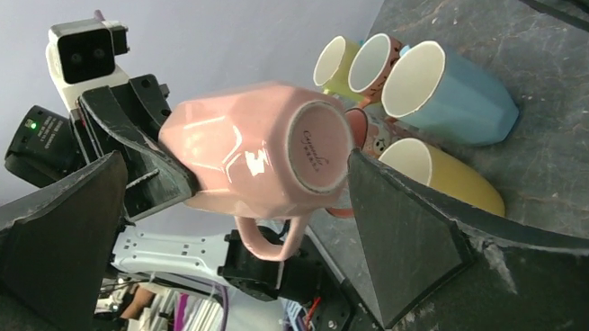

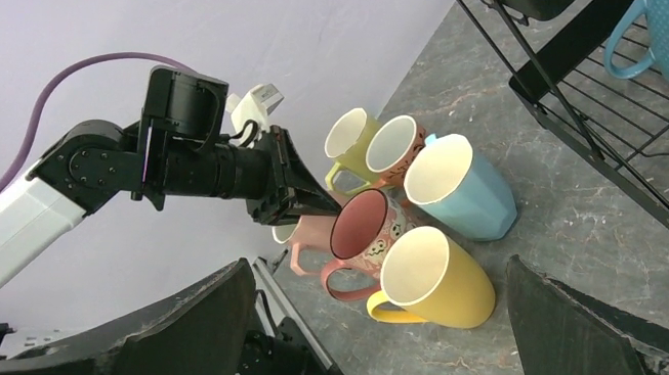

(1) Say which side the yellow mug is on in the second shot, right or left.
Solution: right
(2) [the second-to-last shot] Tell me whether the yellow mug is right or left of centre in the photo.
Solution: right
